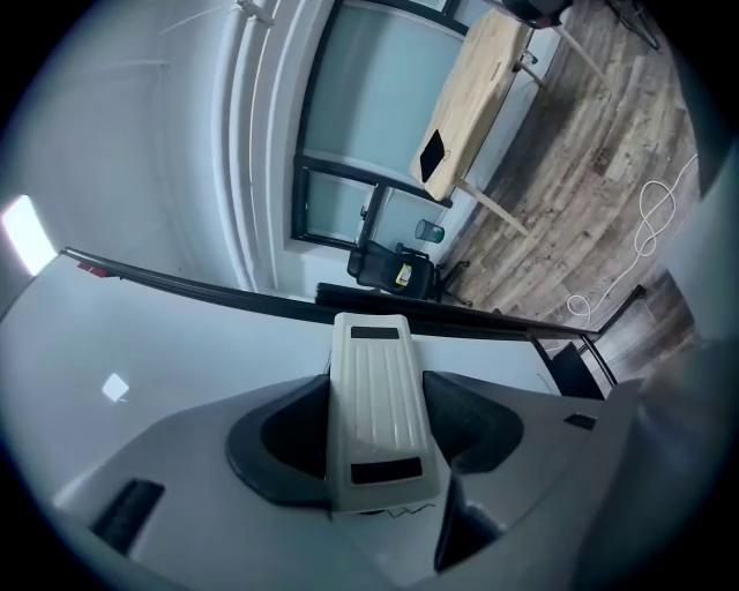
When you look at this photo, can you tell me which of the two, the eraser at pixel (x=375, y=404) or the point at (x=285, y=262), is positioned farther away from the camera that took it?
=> the point at (x=285, y=262)
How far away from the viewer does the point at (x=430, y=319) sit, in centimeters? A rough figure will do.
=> 18 cm
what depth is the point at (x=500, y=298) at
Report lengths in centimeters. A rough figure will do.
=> 113 cm
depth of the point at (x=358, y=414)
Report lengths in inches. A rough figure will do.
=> 3 in
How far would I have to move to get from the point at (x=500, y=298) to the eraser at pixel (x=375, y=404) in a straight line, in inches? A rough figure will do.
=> 56 in
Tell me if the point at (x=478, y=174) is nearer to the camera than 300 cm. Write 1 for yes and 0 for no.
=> 1
